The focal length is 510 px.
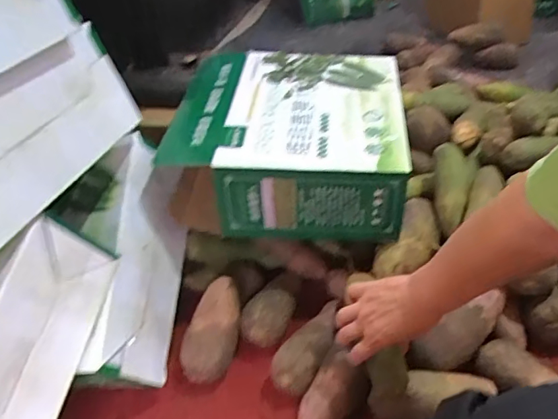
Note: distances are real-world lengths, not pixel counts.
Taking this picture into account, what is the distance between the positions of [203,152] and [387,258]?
321 mm

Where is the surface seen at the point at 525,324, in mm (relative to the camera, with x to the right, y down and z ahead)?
(365, 170, 733)

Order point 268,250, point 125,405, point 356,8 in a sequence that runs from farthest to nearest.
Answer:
point 356,8
point 268,250
point 125,405

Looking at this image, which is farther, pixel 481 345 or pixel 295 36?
pixel 295 36

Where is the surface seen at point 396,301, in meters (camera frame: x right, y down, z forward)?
(0.133, 0.103, 0.569)

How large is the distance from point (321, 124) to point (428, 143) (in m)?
0.25

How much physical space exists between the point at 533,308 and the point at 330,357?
30.2 cm

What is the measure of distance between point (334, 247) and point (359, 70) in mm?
319

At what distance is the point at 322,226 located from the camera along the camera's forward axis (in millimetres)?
753

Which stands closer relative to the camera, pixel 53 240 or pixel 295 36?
pixel 53 240

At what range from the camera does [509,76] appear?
1345mm

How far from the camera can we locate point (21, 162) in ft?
1.92

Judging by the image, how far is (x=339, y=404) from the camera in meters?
0.66

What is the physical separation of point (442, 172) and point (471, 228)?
364 mm

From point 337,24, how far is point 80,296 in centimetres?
164.1

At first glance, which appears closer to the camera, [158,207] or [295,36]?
[158,207]

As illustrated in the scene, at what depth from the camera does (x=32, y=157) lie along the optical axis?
0.59m

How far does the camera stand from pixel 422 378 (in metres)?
0.66

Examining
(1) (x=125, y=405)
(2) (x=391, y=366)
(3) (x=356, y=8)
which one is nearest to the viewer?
(2) (x=391, y=366)

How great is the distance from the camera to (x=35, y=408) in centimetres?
59.3

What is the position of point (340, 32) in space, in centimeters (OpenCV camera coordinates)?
(24.2, -69.5, 199.9)

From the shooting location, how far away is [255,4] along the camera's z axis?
6.052 ft

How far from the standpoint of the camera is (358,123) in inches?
30.68
